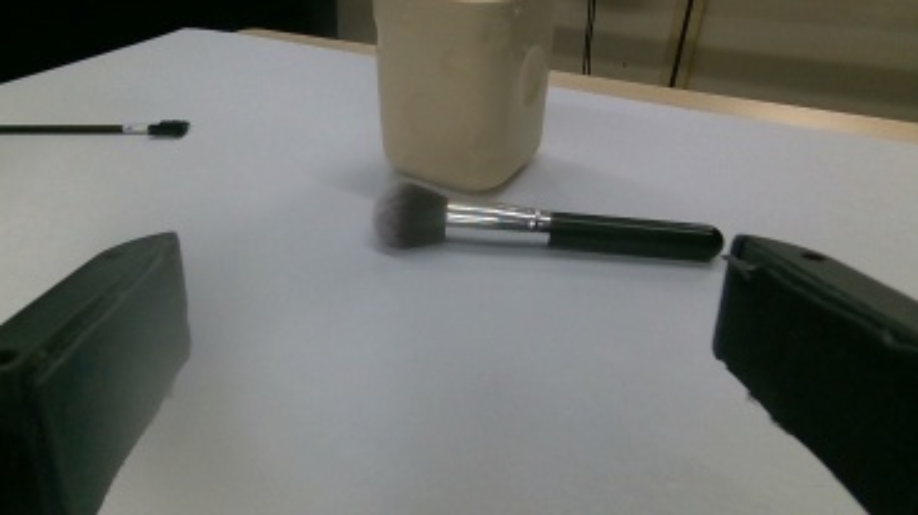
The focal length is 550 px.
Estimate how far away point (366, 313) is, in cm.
23.4
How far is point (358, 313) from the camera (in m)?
0.234
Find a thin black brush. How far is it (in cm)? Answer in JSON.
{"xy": [86, 128], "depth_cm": 42.0}
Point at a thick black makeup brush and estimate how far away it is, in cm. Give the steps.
Pixel: (546, 226)
Endpoints: (376, 215), (716, 229)
Size in pixels = √((716 − 376)² + (229 − 215)²) = 340 px
Physical size ≈ 15.9 cm
Distance from the camera = focal length × physical size / size in pixels = 550 × 15.9 / 340 = 25.7 cm
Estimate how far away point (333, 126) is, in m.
0.407
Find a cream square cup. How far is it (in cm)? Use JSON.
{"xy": [464, 73], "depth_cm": 27.0}
